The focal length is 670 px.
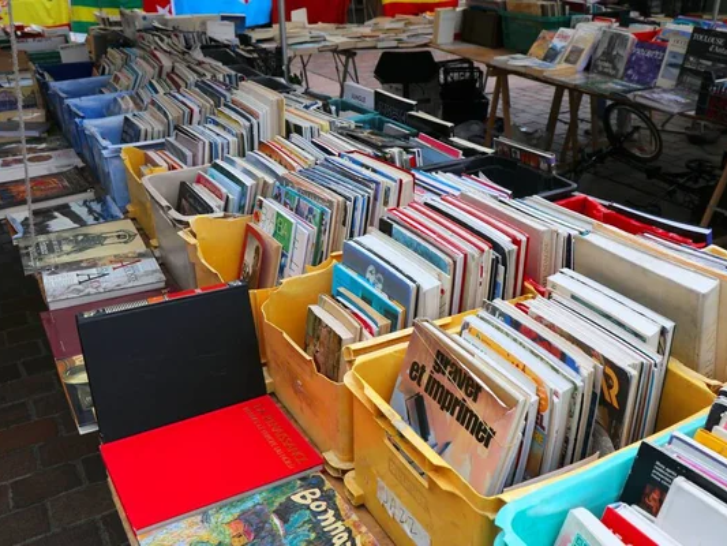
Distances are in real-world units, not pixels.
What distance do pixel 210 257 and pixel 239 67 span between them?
208 cm

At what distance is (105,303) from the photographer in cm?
212

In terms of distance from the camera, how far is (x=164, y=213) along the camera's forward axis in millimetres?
2067

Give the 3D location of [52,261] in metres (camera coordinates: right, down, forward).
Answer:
(-1.07, -0.04, 2.32)

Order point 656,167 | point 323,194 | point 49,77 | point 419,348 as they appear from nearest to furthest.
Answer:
point 419,348 < point 323,194 < point 49,77 < point 656,167

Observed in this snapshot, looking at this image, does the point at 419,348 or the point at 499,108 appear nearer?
the point at 419,348

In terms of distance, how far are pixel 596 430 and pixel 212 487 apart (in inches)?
28.9

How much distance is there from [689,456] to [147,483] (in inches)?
38.7

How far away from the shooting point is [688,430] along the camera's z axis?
1.03 meters

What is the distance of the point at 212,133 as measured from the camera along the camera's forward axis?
98.8 inches

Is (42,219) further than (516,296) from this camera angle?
Yes

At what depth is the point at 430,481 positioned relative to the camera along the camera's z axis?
103cm

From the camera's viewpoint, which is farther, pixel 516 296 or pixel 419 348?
pixel 516 296

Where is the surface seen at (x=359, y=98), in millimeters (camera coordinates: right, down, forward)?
(-18, -791, 3053)

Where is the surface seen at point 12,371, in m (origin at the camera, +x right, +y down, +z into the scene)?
(-1.66, 0.47, 3.19)

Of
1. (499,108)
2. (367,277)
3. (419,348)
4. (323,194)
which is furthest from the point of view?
(499,108)

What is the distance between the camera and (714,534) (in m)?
0.82

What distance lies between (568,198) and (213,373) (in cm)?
111

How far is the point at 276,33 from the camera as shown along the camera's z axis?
6.37 meters

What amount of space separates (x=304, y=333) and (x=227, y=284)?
0.21 m

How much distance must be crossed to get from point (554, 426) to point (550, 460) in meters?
0.07

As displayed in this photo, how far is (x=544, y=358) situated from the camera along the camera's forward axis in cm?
112

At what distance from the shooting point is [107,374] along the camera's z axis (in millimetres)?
1439
